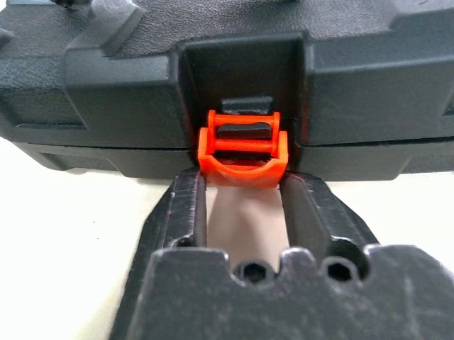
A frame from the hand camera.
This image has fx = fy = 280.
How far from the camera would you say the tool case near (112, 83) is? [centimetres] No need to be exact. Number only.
8
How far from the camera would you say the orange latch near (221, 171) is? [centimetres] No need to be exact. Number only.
9
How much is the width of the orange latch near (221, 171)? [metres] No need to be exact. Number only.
0.03
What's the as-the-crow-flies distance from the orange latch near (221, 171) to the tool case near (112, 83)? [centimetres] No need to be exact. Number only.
4
